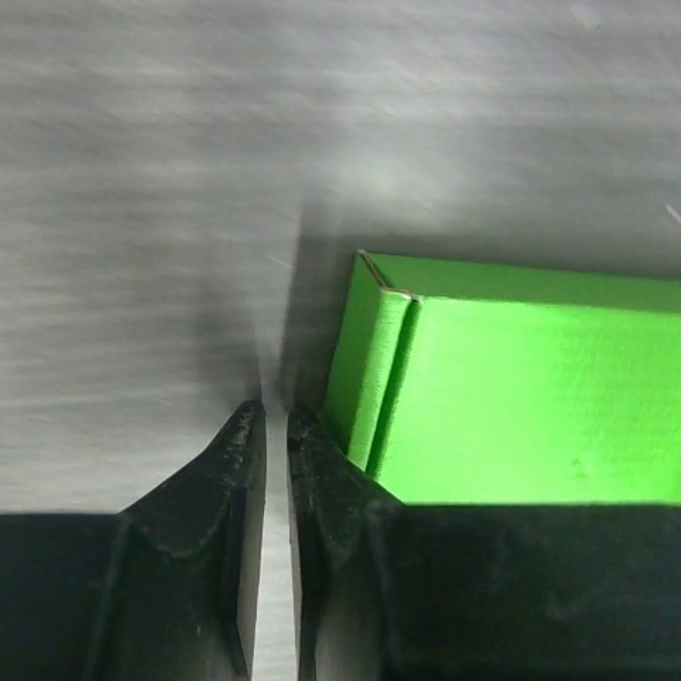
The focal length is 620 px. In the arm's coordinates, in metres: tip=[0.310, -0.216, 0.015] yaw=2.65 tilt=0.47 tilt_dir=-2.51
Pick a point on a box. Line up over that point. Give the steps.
Box: pixel (545, 386)
Where the gripper would land: (270, 411)
Gap right in the image ≈ 0.055 m
Gap up in the image ≈ 0.016 m
Image right, in the arm's axes = (cos(yaw), sin(yaw)) = (cos(2.65), sin(2.65)) = (-0.882, 0.472)
Image up, in the arm's axes = (-sin(yaw), cos(yaw)) = (-0.472, -0.882)
Move = gap right × image right + gap up × image up = 0.055 × (-0.882, 0.472) + 0.016 × (-0.472, -0.882) = (-0.056, 0.012) m
New position = tip + move = (0.310, -0.216) + (-0.056, 0.012) = (0.254, -0.204) m
Distance to move = √((-0.056)² + 0.012²) = 0.057 m
Already lined up (within 0.02 m)? 0.057 ≥ 0.02, so no
